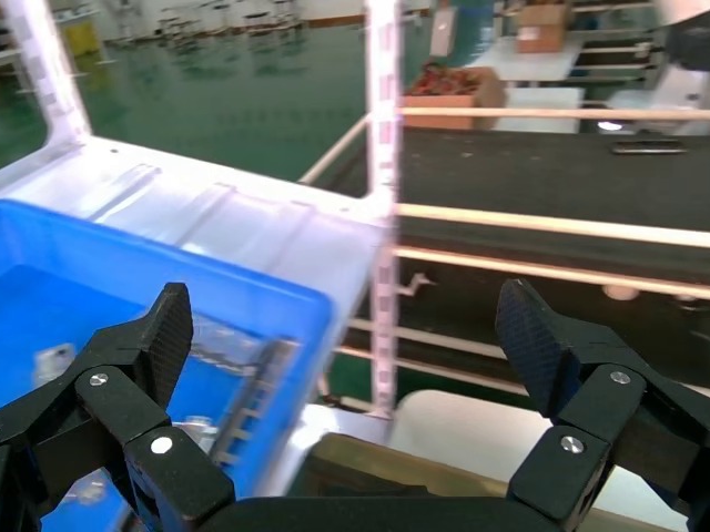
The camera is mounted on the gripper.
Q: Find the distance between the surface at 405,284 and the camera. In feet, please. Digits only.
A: 5.2
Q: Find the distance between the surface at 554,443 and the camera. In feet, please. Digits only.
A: 0.3
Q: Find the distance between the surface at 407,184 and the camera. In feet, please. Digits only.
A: 4.3
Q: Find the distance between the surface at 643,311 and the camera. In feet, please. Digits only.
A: 4.8
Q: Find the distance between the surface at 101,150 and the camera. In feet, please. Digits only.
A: 2.2
